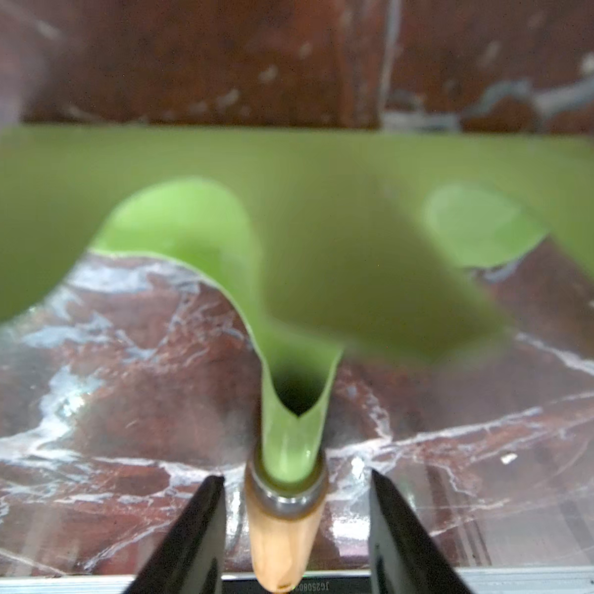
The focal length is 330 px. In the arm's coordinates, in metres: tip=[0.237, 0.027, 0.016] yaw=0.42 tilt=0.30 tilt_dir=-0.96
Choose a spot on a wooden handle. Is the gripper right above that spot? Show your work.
Wooden handle: pixel (280, 539)
Going straight down, the gripper lands at: (296, 489)
Gap right in the image ≈ -0.004 m
Gap up in the image ≈ -0.002 m
Image right, in the arm's axes = (cos(yaw), sin(yaw)) = (cos(0.42), sin(0.42)) = (0.913, 0.408)
Image up, in the arm's axes = (-sin(yaw), cos(yaw)) = (-0.408, 0.913)
Move = gap right × image right + gap up × image up = -0.004 × (0.913, 0.408) + (-0.002) × (-0.408, 0.913) = (-0.003, -0.003) m
Goal = tip + move = (0.237, 0.027) + (-0.003, -0.003) = (0.234, 0.024) m
Length of the move = √((-0.003)² + (-0.003)²) = 0.004 m
Lined up (within 0.02 m)? 0.004 < 0.02, so yes
